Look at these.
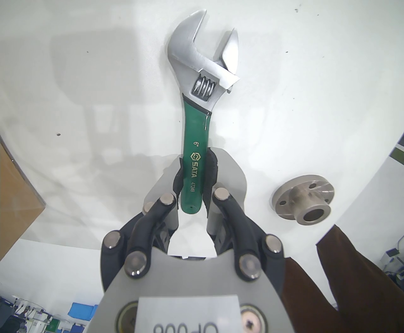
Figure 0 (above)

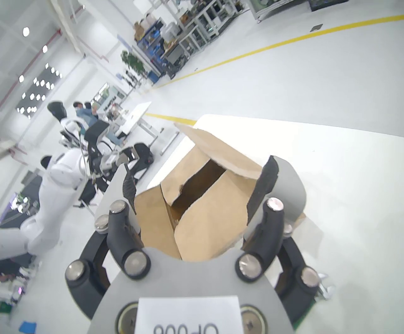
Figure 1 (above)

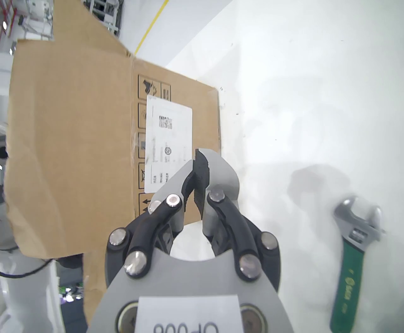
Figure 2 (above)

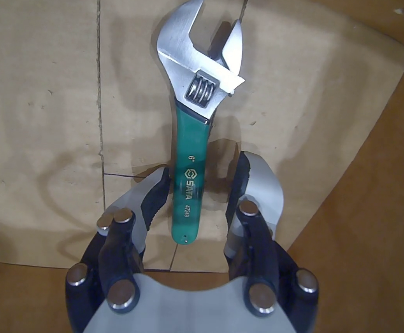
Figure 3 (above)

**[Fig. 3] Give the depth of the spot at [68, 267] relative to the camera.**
roughly 160 mm

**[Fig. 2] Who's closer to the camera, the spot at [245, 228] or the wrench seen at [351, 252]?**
the spot at [245, 228]

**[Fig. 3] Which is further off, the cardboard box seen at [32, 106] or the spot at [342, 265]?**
the spot at [342, 265]

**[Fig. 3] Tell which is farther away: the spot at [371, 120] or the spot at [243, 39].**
the spot at [371, 120]

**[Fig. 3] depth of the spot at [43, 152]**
roughly 105 mm

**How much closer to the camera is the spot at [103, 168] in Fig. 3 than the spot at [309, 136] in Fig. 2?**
49 mm

